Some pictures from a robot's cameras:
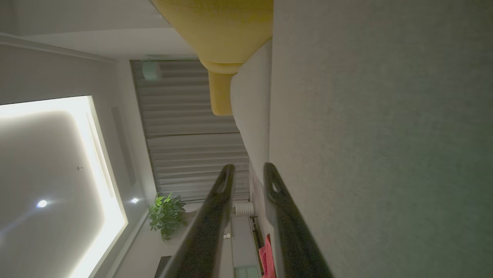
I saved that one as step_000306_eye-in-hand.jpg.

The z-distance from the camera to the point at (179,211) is 367 centimeters.
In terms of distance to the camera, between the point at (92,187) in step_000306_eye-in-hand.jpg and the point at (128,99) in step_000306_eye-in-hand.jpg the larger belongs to the point at (128,99) in step_000306_eye-in-hand.jpg.
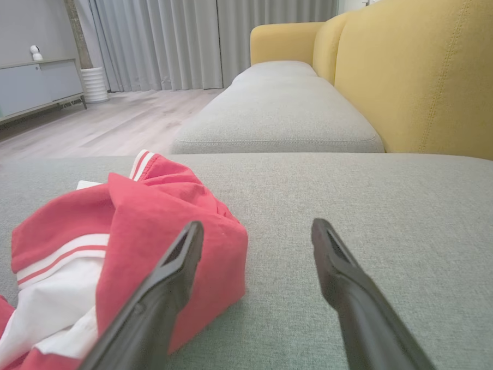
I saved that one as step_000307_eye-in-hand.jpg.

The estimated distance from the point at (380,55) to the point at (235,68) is 321 centimeters.
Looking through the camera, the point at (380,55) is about 81 centimeters away.
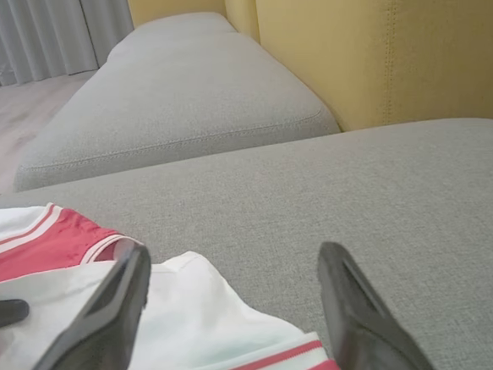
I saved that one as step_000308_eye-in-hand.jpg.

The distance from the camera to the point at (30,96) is 307 centimeters.
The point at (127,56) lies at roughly 143 centimeters from the camera.
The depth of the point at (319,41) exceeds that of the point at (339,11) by 13 centimeters.
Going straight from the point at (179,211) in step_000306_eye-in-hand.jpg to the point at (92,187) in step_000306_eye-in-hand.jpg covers 150 centimeters.
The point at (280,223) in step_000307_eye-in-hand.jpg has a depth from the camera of 27 centimeters.
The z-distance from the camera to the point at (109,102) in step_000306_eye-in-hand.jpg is 313 centimeters.
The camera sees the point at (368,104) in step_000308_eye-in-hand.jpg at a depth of 66 centimeters.
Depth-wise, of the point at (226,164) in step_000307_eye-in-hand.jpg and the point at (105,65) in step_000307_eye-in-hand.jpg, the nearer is the point at (226,164) in step_000307_eye-in-hand.jpg.
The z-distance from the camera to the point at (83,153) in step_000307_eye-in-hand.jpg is 171 centimeters.
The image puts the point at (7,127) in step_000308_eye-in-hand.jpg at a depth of 236 centimeters.
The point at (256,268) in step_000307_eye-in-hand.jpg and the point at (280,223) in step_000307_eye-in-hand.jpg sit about 6 centimeters from each other.
